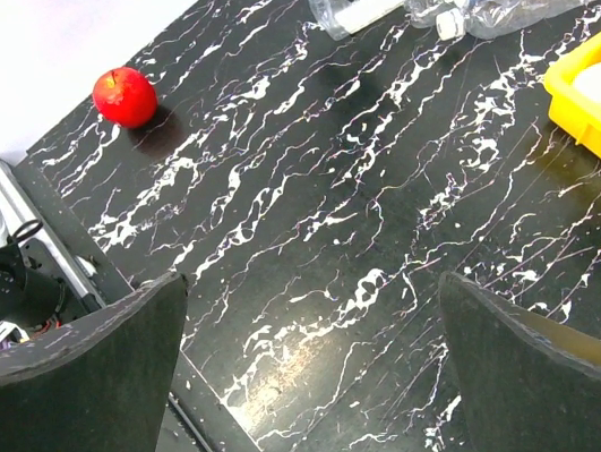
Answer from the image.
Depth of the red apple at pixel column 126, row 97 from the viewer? 58.2 centimetres.
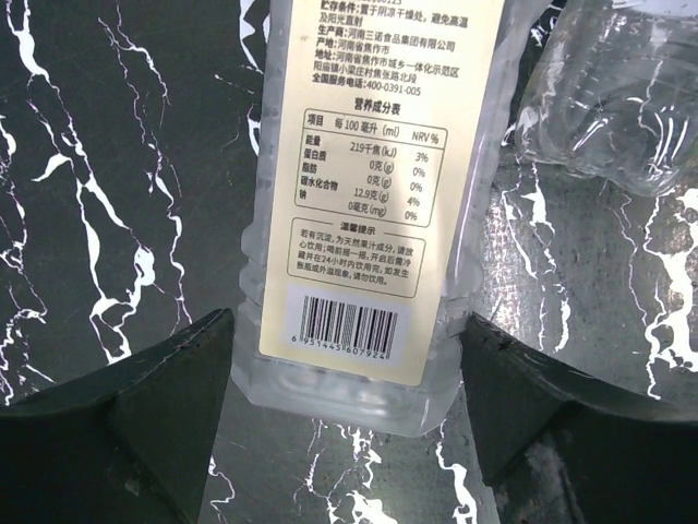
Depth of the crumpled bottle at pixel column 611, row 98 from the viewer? 16.4 centimetres.
